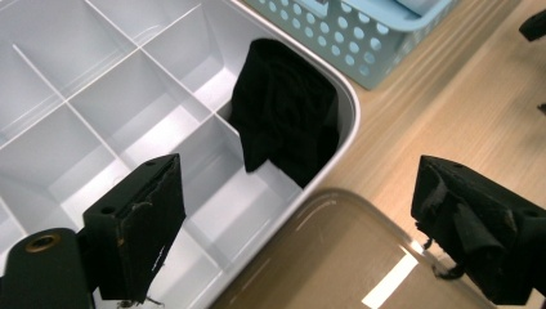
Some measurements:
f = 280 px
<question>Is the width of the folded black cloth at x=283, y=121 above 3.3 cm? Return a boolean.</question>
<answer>true</answer>
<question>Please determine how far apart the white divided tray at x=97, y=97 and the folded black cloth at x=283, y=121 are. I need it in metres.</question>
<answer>0.14 m</answer>
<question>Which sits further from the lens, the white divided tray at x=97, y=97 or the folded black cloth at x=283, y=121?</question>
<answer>the white divided tray</answer>
